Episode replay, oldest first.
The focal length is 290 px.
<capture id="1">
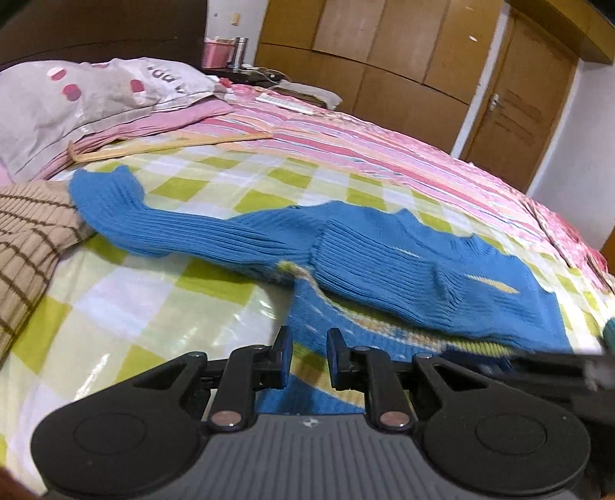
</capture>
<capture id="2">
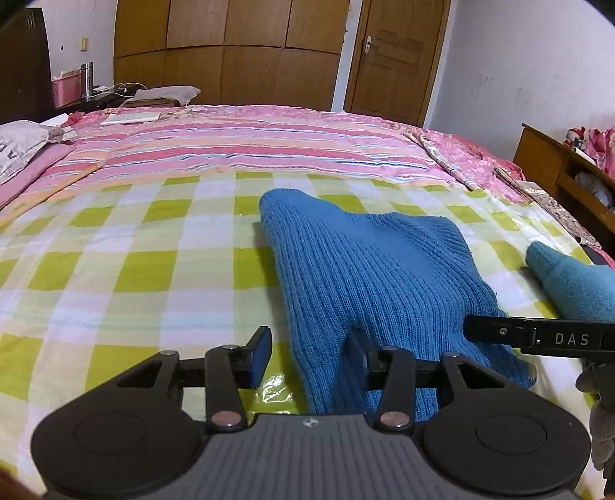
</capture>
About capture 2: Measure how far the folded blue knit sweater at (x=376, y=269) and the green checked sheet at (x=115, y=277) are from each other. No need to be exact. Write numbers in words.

Twenty-two centimetres.

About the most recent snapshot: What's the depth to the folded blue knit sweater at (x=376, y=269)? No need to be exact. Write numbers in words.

Nineteen centimetres.

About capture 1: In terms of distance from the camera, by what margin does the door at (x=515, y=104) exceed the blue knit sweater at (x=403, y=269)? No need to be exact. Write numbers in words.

One hundred fifty-nine centimetres.

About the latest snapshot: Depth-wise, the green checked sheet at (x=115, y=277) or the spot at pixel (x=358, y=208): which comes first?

The green checked sheet at (x=115, y=277).

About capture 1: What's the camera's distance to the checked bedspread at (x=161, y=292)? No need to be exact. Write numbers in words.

Eighteen centimetres.

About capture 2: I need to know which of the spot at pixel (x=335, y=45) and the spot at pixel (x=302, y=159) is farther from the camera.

The spot at pixel (x=335, y=45).

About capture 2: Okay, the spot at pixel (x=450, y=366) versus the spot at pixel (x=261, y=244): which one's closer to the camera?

The spot at pixel (x=450, y=366).

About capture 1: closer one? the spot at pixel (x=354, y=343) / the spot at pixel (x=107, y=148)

The spot at pixel (x=354, y=343).

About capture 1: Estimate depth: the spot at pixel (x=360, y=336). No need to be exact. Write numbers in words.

Nineteen centimetres.

